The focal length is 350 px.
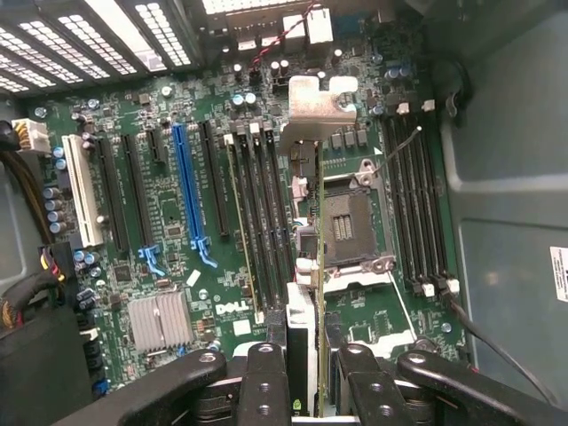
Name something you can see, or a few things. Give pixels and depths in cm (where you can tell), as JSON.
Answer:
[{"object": "ribbed silver heat sink", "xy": [160, 318], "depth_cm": 27.6}, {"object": "gpu", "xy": [308, 267]}, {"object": "open square processor socket", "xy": [345, 222], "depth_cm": 28.4}]

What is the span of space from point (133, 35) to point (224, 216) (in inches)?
5.37

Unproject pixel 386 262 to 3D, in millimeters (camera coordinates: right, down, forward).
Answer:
(84, 37, 285)

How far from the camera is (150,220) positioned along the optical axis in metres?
0.280

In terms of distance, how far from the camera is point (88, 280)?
0.281 m

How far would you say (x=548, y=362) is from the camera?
0.677ft

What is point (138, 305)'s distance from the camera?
275 mm

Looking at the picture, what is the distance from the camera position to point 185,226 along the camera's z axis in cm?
28.1

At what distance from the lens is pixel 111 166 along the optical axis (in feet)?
0.899

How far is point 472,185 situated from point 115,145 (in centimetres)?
27.6

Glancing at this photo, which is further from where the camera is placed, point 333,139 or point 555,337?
point 333,139

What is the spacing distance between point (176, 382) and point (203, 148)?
0.684ft

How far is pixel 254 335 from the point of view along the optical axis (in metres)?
0.288

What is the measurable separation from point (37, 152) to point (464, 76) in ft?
1.034

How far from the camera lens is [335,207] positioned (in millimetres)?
283

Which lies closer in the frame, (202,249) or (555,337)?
(555,337)

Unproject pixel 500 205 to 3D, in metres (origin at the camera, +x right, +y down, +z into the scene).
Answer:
(0.144, -0.008, 0.228)

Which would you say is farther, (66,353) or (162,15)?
(66,353)
